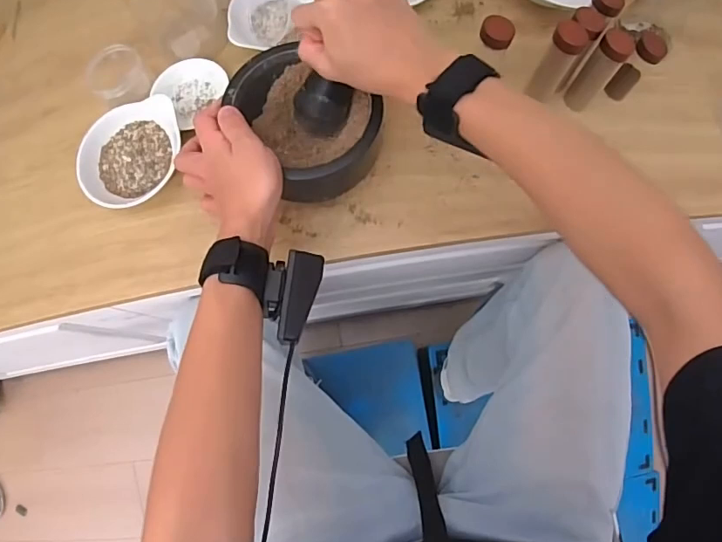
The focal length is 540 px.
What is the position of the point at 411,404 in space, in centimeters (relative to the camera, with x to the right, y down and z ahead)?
(10.7, 27.8, 109.9)

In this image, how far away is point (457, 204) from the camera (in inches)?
20.59

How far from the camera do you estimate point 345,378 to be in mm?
1210

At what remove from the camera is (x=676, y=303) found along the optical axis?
264mm

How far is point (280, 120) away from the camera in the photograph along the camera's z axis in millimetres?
485

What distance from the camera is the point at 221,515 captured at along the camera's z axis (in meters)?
0.280

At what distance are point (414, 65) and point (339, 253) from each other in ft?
0.693

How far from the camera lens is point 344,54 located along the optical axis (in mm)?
371

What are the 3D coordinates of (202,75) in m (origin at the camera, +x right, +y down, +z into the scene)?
(-0.166, -0.220, 0.545)

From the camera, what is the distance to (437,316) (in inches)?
49.99

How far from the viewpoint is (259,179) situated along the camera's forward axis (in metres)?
0.400

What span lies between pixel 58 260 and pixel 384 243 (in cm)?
34.5

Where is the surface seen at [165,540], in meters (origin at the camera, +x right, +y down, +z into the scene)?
(-0.110, 0.150, 0.261)

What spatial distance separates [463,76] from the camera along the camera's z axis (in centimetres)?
34.6
